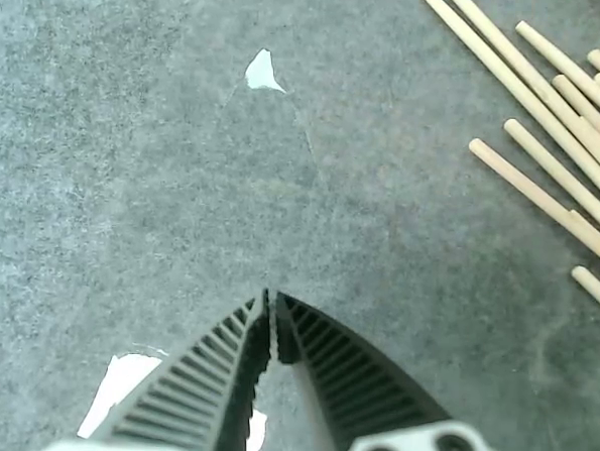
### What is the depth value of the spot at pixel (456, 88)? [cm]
20.1 centimeters

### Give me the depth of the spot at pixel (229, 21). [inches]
8.6 inches

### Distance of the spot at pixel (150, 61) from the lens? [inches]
8.6 inches

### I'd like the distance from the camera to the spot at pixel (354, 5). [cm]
21.4 centimeters

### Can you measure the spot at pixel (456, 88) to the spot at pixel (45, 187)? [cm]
19.2 centimeters

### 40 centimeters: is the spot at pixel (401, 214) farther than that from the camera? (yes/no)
no

